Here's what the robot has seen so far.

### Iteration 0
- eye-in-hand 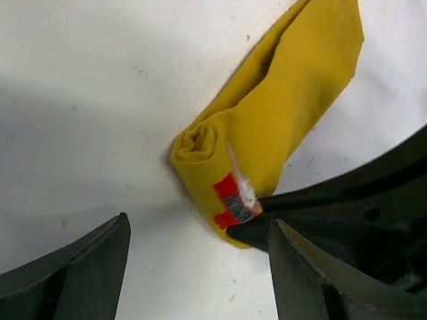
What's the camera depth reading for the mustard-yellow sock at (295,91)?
0.229 m
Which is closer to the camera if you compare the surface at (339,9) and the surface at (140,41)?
the surface at (140,41)

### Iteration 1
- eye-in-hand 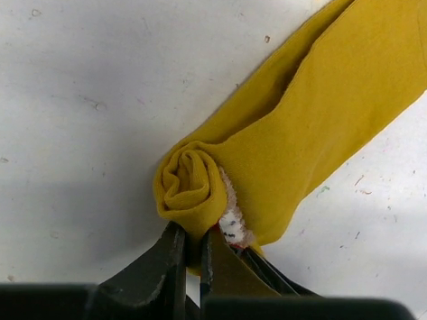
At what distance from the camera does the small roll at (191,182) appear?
0.141 m
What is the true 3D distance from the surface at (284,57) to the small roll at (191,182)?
0.068 m
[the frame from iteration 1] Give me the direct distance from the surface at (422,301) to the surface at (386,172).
0.249 m
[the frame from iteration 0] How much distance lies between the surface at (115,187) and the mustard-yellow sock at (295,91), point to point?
0.129 m
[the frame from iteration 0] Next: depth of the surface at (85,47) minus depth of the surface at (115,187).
-0.023 m
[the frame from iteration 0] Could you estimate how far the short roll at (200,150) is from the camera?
0.179 m
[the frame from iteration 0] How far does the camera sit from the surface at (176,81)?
0.182 m
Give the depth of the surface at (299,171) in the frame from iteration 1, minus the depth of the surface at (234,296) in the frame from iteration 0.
-0.088 m
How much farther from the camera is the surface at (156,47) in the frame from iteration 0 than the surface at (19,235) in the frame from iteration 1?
0.039 m
